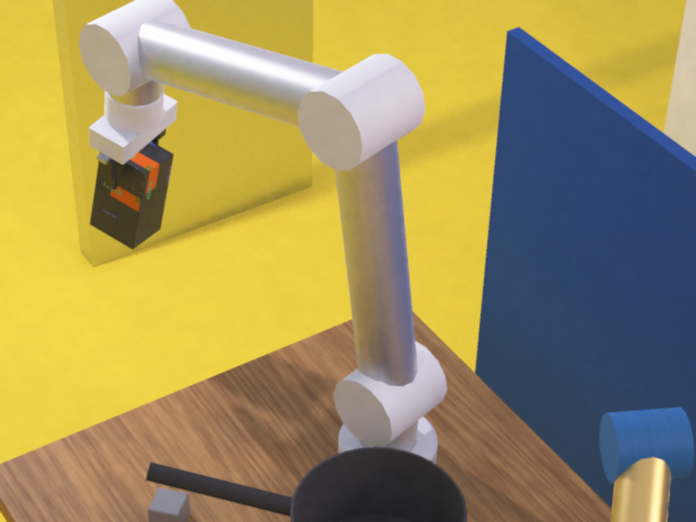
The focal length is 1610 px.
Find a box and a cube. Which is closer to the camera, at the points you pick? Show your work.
Box: pixel (134, 197), depth ≈ 212.7 cm
Cube: pixel (169, 506), depth ≈ 192.2 cm
Comparison: 192.2 < 212.7
Closer to the camera: cube
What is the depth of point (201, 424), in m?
2.083
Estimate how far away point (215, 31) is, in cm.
343.9
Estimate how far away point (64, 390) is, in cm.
331.4
